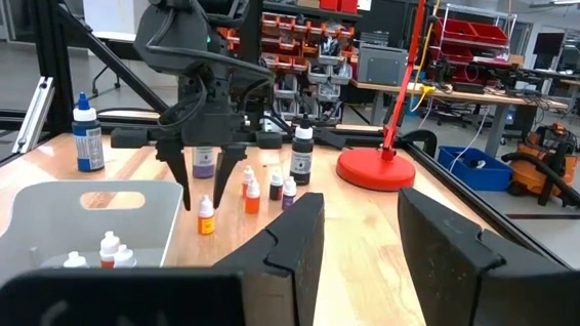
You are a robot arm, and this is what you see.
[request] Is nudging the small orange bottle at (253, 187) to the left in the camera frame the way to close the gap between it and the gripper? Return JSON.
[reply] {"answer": "no"}
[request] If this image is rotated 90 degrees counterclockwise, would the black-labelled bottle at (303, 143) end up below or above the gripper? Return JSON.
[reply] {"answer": "below"}
